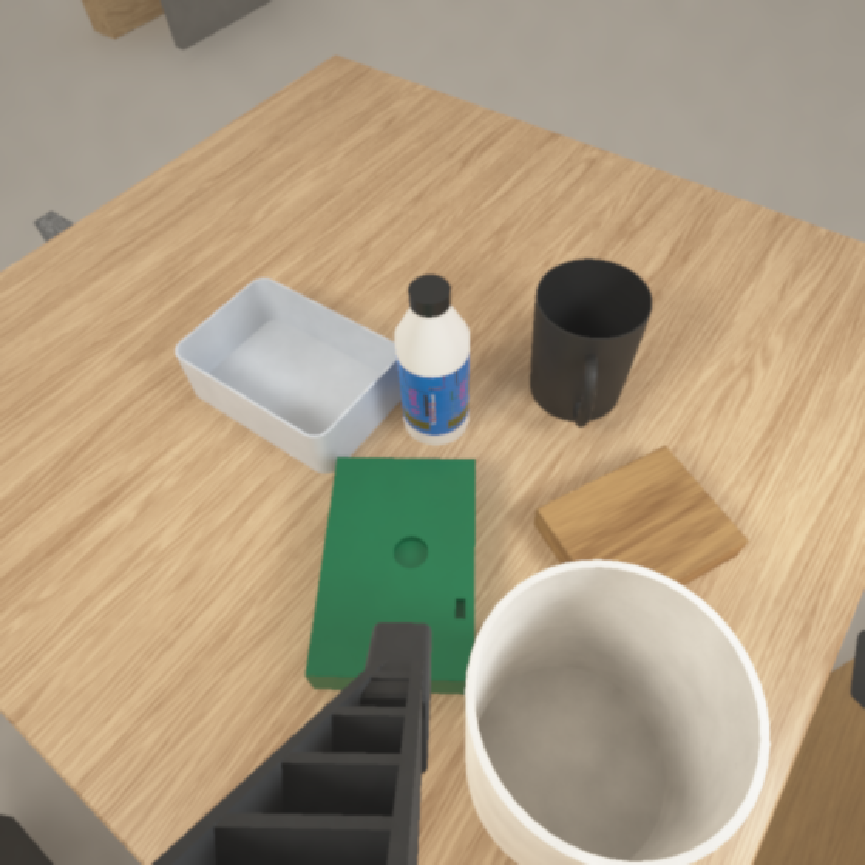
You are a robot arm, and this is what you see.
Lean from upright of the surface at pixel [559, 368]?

2 degrees

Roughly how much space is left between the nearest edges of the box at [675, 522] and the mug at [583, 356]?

4.1 cm

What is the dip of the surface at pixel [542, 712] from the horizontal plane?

0 degrees

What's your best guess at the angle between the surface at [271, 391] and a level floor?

0 degrees

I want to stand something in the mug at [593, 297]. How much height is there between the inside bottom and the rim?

10.3 cm

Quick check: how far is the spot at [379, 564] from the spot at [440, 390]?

13.8 cm

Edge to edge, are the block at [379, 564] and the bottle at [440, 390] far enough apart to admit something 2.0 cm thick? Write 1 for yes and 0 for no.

1

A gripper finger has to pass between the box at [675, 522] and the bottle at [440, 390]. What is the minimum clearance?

10.1 cm

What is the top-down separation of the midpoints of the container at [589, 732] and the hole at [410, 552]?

16.7 cm

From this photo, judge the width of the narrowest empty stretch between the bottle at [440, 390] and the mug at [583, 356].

5.6 cm

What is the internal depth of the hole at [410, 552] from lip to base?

0.7 cm

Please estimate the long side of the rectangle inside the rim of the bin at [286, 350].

16.5 cm

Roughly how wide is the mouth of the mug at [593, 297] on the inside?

8.6 cm

